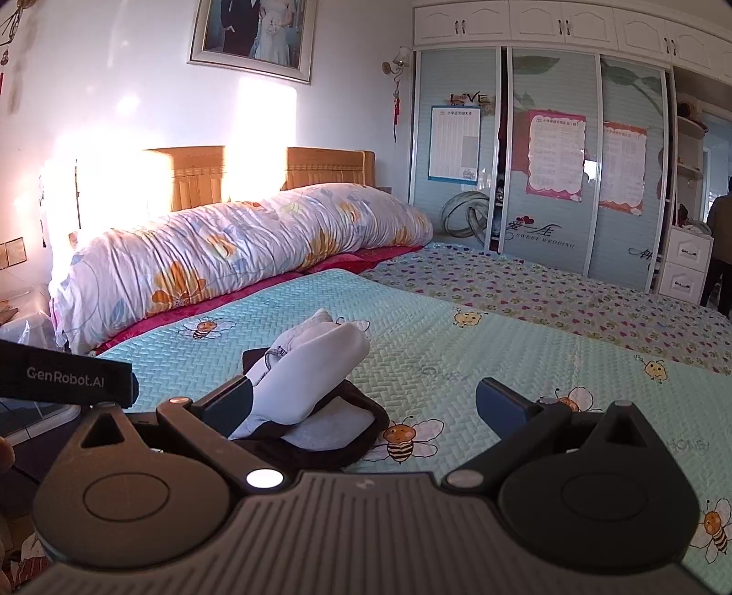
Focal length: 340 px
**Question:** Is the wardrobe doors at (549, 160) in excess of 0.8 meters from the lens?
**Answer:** Yes.

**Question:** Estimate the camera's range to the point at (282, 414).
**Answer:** About 0.35 meters.

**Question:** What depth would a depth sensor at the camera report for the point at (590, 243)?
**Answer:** About 1.85 meters.

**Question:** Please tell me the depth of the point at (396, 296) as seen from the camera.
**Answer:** About 1.04 meters.

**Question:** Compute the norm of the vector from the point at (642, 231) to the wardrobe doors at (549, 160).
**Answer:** About 0.77 meters.

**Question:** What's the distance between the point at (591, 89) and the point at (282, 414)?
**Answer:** About 2.43 meters.

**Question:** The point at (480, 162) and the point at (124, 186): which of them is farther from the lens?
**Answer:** The point at (480, 162).

